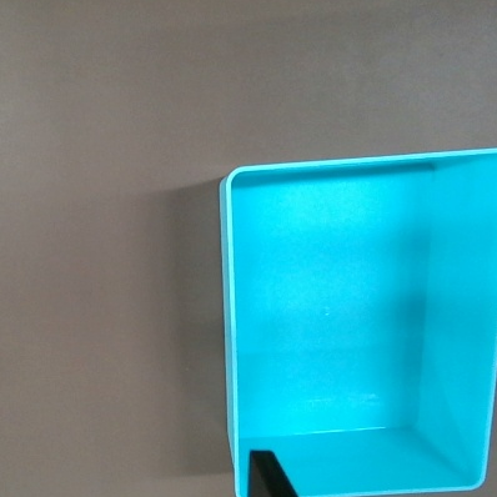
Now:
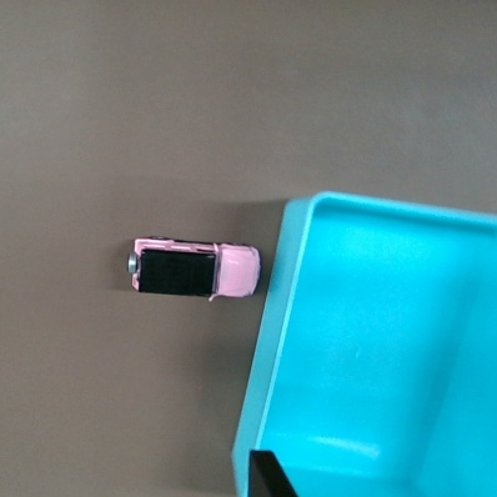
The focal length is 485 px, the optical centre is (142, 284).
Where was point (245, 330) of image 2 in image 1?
[215, 306]
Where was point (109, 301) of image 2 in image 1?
[77, 302]
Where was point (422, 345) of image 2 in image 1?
[393, 290]
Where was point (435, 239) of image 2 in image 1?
[384, 183]
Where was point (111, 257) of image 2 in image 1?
[71, 259]
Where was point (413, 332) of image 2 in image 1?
[382, 279]
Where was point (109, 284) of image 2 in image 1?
[73, 285]
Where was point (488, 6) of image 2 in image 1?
out of view
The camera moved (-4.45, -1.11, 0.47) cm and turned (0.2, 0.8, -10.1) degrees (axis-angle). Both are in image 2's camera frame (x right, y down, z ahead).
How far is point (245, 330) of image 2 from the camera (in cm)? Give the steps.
Same point in image 1: (215, 306)
Lens distortion: small
With the camera's turn undone = (215, 306) rotated by (-0.2, -0.8, 10.1) degrees = (203, 319)
Shift in x = 203 - 245 = -42 px
Pixels from centre = 203 - 142 = 61 px
Depth = (focal length * move right - pixels from centre * move ahead) / shift = (485 * (-4.45) - 61 * 0.47) / (-42) = (-2158.25 - 28.67) / (-42) = -2186.92 / (-42) = 52.1 cm
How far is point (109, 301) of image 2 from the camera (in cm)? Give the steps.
Same point in image 1: (77, 302)
Lens distortion: small
With the camera's turn undone = (77, 302) rotated by (-0.2, -0.8, 10.1) degrees = (68, 291)
Shift in x = 68 - 109 = -41 px
Pixels from centre = 68 - 142 = -74 px
Depth = (focal length * move right - pixels from centre * move ahead) / shift = (485 * (-4.45) - (-74) * 0.47) / (-41) = (-2158.25 - (-34.78)) / (-41) = -2123.47 / (-41) = 51.8 cm
